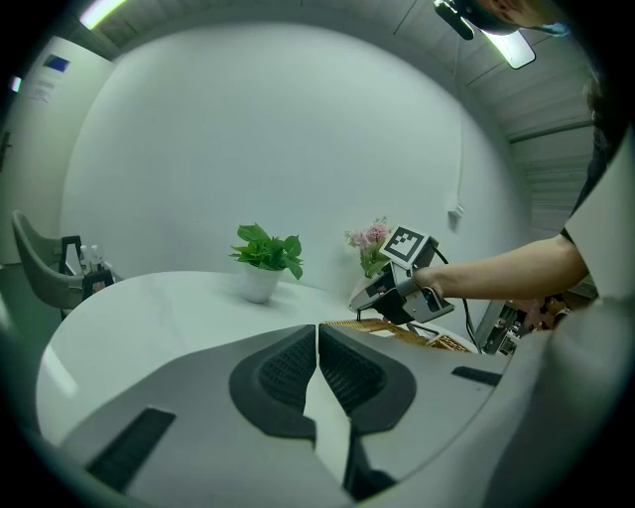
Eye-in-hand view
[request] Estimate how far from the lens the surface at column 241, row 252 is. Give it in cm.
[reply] ~31.3 cm
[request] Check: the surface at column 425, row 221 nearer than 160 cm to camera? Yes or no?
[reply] yes
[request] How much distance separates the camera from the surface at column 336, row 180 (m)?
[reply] ~0.544 m
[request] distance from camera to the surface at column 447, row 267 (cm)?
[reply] ~21.3 cm
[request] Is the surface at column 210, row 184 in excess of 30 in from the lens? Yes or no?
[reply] no
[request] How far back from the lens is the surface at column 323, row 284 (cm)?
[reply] ~60.3 cm
